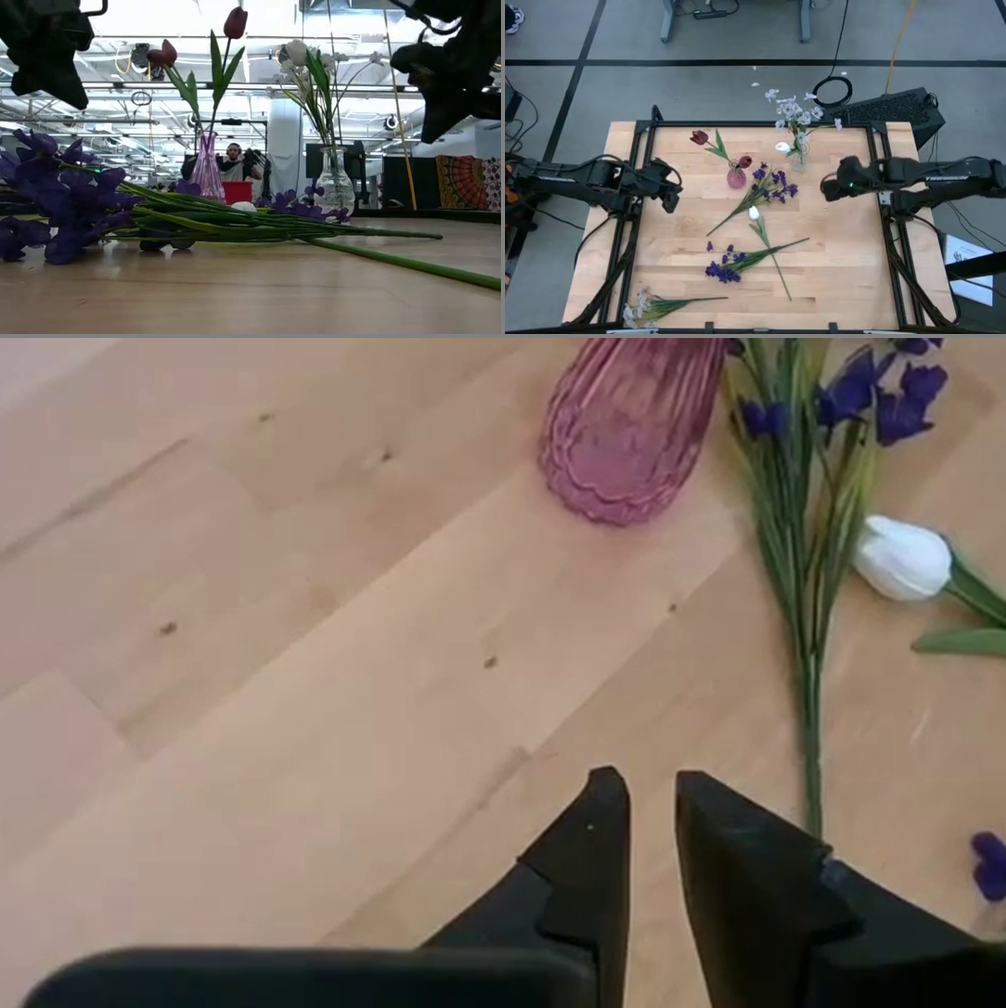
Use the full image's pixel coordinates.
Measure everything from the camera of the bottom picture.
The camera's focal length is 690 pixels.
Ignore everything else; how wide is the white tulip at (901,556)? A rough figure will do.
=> 4 cm
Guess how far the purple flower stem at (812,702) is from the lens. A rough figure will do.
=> 29 cm
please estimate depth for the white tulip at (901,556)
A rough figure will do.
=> 31 cm
